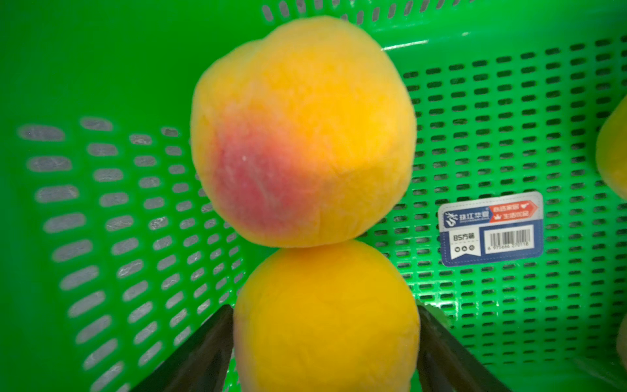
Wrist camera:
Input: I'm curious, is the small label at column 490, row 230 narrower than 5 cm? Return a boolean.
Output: True
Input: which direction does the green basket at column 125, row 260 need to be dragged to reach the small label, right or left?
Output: Right.
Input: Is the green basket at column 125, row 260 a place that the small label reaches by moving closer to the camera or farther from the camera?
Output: Closer.
